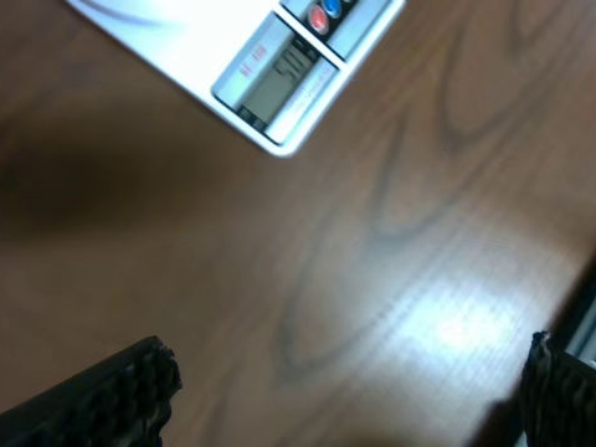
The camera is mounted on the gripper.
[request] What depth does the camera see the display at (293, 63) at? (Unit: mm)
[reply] 263 millimeters
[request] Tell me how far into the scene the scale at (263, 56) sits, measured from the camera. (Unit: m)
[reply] 0.26 meters
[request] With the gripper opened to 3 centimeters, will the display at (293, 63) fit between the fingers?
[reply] Yes
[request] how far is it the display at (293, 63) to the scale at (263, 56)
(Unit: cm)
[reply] 2 centimeters
